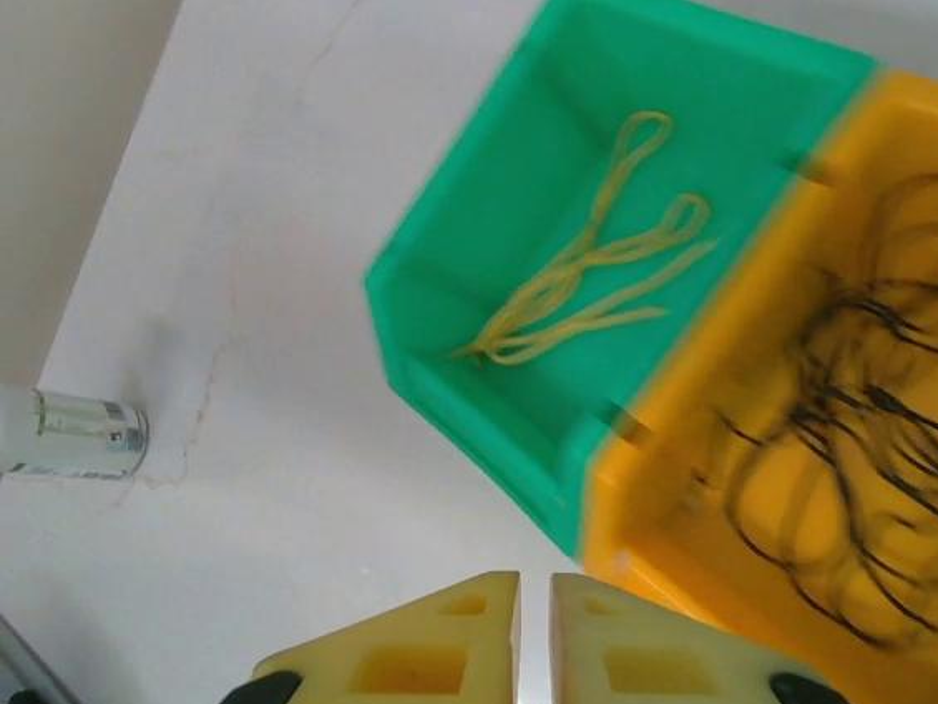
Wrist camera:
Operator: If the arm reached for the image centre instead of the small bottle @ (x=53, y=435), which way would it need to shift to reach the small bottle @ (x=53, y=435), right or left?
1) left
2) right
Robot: 1
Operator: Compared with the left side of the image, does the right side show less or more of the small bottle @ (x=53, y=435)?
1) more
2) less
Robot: 2
